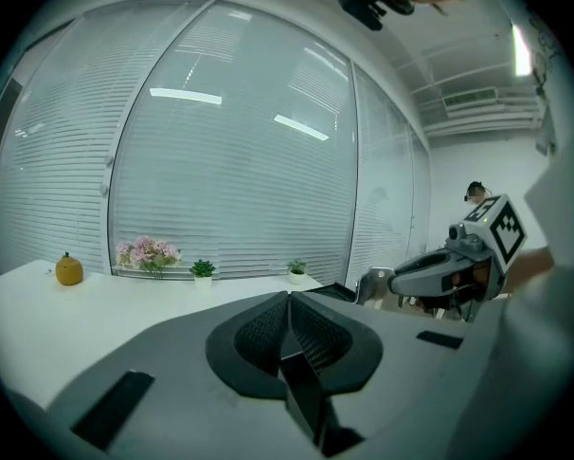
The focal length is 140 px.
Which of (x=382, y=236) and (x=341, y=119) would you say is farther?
(x=382, y=236)

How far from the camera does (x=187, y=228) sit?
16.20 inches

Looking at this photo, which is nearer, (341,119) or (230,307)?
(230,307)

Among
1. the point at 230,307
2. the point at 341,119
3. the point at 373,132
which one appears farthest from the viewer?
the point at 373,132

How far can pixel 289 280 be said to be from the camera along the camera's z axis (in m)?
0.536

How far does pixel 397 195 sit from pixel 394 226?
257 millimetres

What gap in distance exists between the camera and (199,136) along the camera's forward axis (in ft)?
1.262

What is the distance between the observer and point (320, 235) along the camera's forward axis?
0.667m

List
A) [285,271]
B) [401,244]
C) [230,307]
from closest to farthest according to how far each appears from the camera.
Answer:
[230,307] < [285,271] < [401,244]

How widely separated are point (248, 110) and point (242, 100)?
5.5cm

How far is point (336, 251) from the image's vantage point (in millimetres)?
731

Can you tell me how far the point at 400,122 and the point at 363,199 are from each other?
4.046 ft

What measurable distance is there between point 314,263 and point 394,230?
849 mm

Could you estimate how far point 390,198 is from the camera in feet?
3.119

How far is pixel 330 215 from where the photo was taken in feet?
2.230

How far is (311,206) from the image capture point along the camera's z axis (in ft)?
2.045

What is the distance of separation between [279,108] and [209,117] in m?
0.294

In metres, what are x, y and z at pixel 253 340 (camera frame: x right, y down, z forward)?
(-0.018, 0.059, 0.065)

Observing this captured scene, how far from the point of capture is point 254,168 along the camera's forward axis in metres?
0.490

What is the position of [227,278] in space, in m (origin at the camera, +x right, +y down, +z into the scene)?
(-0.214, 0.177, 0.485)

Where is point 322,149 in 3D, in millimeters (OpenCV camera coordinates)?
(172, -385, 618)

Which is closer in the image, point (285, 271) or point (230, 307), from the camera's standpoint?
point (230, 307)

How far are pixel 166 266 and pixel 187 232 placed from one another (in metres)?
0.133
